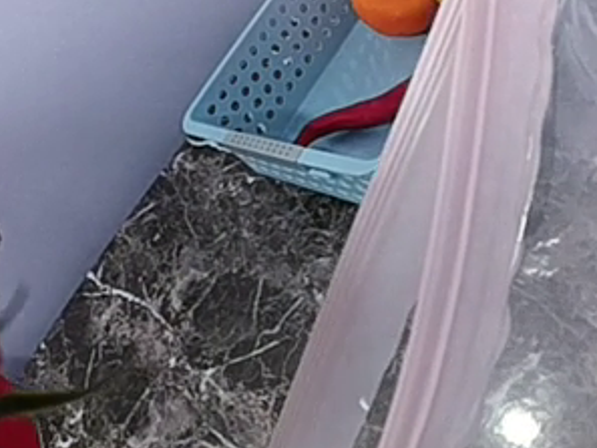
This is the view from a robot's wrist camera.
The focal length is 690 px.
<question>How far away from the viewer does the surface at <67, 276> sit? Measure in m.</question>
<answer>It's roughly 0.684 m from the lens.</answer>
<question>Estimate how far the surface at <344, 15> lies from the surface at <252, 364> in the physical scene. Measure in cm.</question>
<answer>Close to 31.1 cm.</answer>
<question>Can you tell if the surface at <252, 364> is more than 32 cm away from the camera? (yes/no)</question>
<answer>yes</answer>
